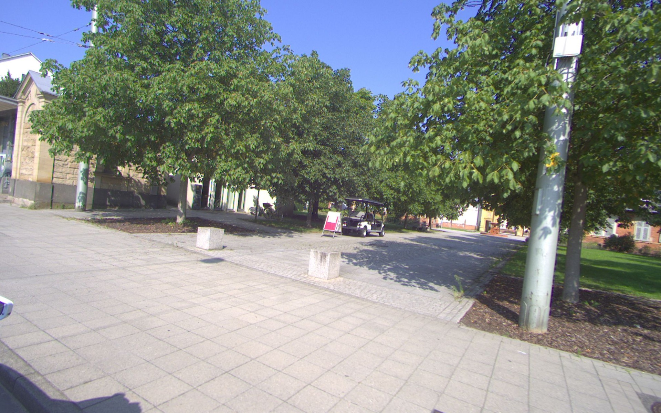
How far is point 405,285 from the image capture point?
6887 mm

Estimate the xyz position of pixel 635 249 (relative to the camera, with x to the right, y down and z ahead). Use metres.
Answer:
(32.33, 3.40, 36.23)

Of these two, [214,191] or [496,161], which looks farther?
[214,191]

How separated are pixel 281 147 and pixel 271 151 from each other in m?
0.74

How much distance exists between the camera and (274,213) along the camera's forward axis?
21957 millimetres

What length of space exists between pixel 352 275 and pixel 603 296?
19.8ft

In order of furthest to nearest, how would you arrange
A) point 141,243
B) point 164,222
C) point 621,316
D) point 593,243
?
point 593,243
point 164,222
point 141,243
point 621,316

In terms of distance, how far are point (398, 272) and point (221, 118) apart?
22.5ft

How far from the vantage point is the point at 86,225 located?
1073 cm

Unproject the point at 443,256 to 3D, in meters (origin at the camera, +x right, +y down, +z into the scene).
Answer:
(4.19, 1.47, 12.80)

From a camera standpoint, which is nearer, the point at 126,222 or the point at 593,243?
the point at 126,222

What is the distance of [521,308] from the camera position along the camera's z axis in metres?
5.98

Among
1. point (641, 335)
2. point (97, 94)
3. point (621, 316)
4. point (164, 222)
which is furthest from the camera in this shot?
point (164, 222)

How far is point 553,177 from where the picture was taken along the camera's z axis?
15.7 feet

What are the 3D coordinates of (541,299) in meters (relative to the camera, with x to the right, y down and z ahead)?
(2.95, 1.14, 4.79)

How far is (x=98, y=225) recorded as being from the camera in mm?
11350

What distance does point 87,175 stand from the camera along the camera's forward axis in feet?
46.1

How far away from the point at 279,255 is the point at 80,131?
6.41m

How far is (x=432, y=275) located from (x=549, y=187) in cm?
410

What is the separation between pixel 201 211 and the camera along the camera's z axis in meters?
20.8

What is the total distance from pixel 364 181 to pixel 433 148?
13.5m

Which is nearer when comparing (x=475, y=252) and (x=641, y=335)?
(x=641, y=335)

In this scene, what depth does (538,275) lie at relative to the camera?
4.84m
